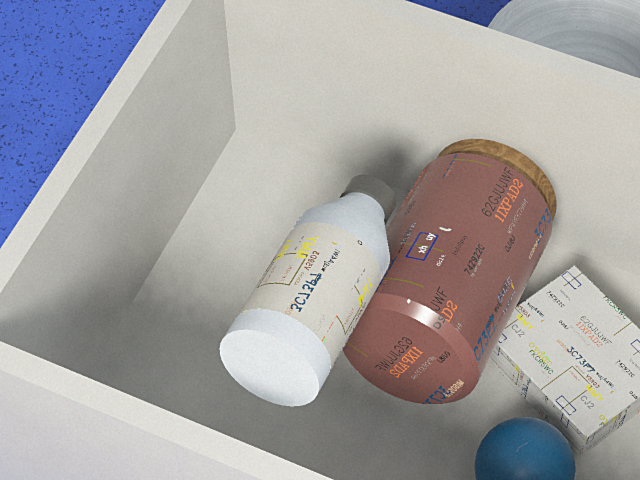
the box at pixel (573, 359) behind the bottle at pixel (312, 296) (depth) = 126 mm
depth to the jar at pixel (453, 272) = 846 mm
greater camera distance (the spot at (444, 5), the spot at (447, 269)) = the spot at (444, 5)
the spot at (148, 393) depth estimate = 928 mm
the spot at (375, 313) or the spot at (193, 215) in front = the spot at (375, 313)
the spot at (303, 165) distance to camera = 1018 mm
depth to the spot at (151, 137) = 893 mm
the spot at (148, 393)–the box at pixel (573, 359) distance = 256 mm
